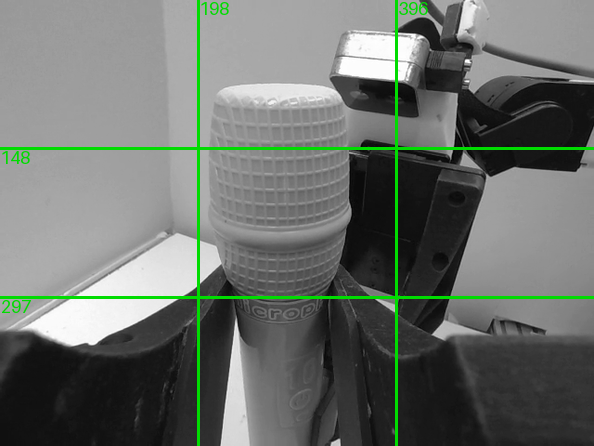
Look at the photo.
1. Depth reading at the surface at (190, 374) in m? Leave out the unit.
0.080
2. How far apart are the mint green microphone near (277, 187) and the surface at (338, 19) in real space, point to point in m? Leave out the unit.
0.598
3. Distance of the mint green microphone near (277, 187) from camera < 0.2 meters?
Yes
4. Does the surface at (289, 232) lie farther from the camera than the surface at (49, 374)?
Yes
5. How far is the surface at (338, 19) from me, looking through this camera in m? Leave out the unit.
0.592
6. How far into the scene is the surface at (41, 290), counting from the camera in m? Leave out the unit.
0.595
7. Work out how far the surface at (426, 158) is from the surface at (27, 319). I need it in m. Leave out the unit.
0.646
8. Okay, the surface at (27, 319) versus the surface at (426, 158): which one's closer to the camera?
surface at (426, 158)
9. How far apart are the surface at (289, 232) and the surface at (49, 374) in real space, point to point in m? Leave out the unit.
0.070
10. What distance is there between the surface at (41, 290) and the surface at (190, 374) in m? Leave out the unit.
0.658
